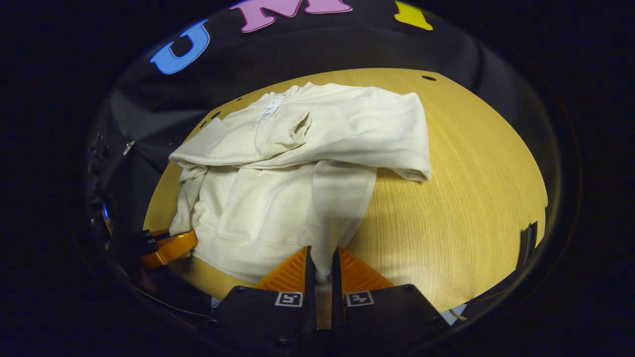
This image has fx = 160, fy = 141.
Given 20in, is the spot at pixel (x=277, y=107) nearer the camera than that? yes
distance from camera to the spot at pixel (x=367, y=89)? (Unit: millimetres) 296mm
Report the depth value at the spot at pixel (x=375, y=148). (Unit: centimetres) 16.6cm
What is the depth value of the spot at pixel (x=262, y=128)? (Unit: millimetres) 263mm
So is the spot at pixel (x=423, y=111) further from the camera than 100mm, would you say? yes
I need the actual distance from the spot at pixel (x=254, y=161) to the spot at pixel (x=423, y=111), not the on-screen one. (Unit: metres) 0.291m
